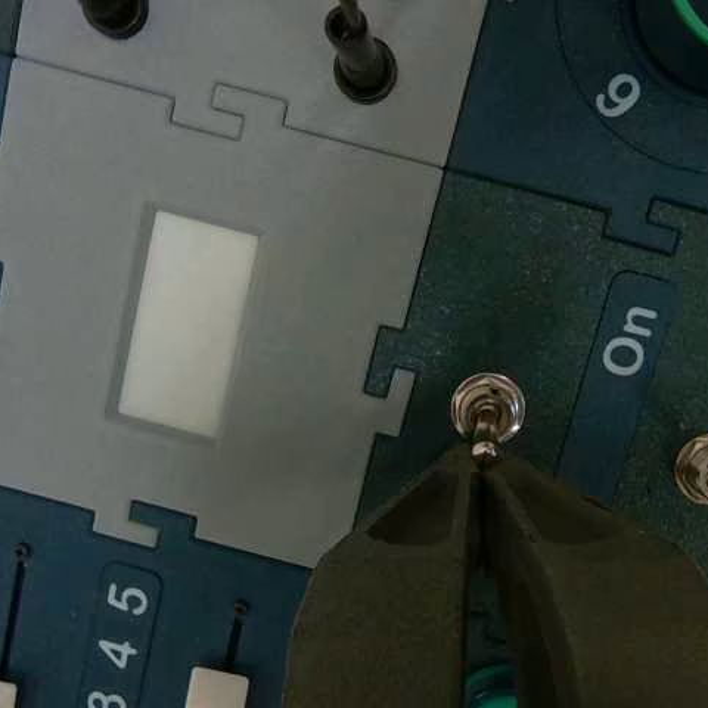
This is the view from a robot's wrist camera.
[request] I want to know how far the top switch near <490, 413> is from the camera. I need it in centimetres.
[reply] about 14.5 cm
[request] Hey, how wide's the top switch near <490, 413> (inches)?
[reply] about 0.7 in
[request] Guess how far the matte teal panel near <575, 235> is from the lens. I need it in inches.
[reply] about 5.6 in
